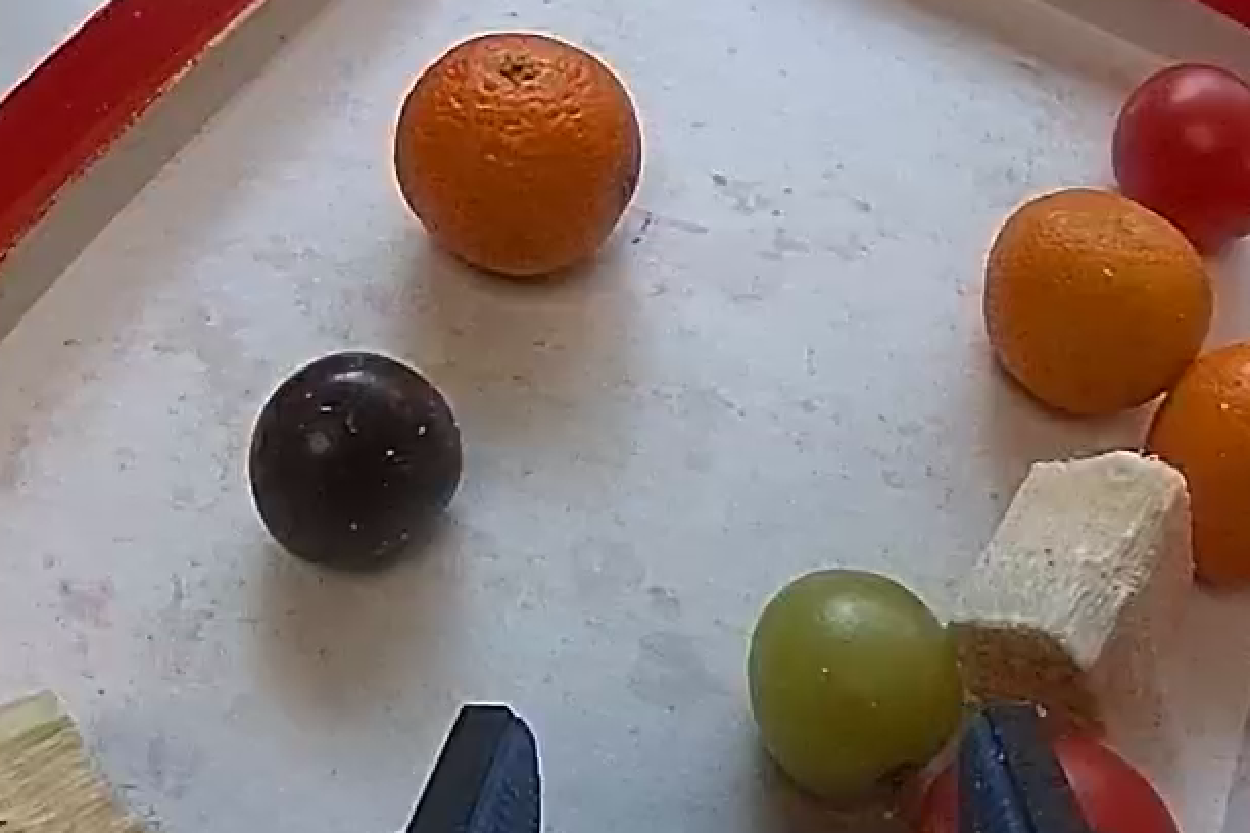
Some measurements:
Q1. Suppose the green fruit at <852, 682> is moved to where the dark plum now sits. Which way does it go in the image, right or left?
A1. left

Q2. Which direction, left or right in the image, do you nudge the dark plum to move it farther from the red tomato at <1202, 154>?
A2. left

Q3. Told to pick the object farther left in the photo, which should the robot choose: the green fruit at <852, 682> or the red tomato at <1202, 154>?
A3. the green fruit

